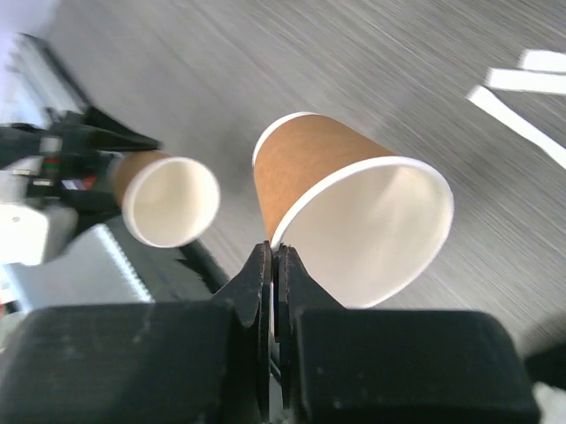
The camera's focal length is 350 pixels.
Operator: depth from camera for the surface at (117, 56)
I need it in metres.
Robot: 0.529 m.
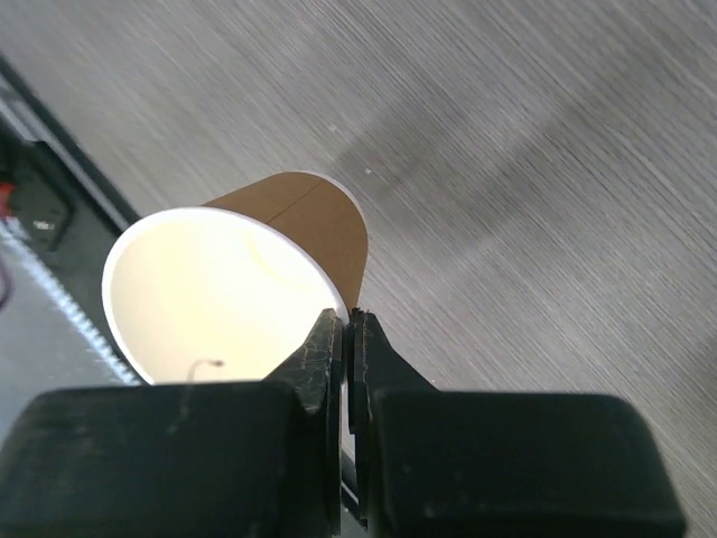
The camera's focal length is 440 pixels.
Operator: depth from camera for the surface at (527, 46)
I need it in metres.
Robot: 0.216 m.
